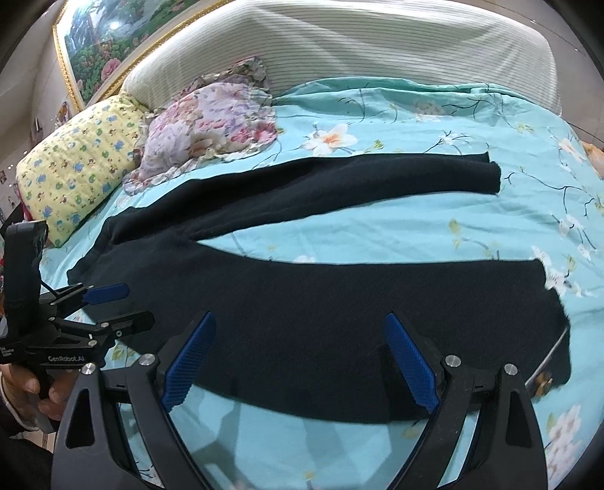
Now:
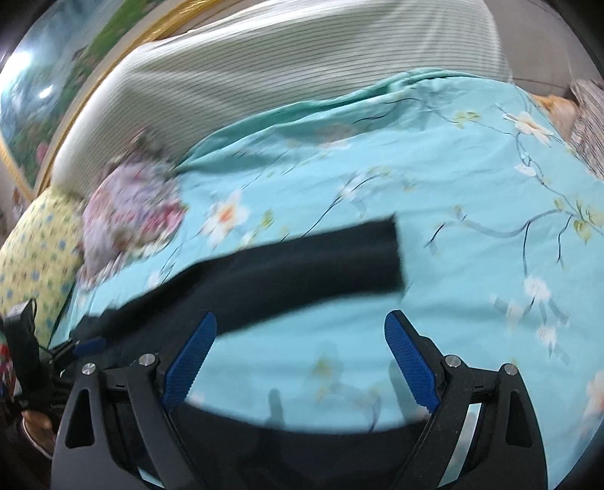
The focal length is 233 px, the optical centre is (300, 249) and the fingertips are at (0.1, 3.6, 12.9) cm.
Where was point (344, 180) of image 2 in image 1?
[444, 133]
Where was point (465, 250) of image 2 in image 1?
[530, 187]
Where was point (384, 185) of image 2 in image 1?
[474, 142]
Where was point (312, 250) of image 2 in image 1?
[434, 157]
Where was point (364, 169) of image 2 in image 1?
[457, 131]
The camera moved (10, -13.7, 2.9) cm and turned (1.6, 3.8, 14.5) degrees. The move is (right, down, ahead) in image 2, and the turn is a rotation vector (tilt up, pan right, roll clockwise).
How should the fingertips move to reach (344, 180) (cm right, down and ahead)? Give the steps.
Match in image 1: (444, 133)
Lens distortion: too large to triangulate
Estimated depth: about 26.8 cm
Right of the camera: about 5.3 cm
Down from the camera: about -8.3 cm
Offset = (right, down, depth) - fingertips = (5.3, -8.3, 26.8) - (0.1, 3.6, 12.9) = (5.2, -11.9, 13.9) cm
Between the fingers? no
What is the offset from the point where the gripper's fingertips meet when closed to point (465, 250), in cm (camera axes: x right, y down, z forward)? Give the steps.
Match in image 1: (530, 187)
Lens distortion: too large to triangulate
Estimated depth: about 16.0 cm
Right of the camera: about 13.8 cm
Down from the camera: about 0.1 cm
Offset = (right, down, depth) - fingertips = (13.8, 0.1, 16.0) - (0.1, 3.6, 12.9) = (13.7, -3.5, 3.1) cm
Between the fingers? no
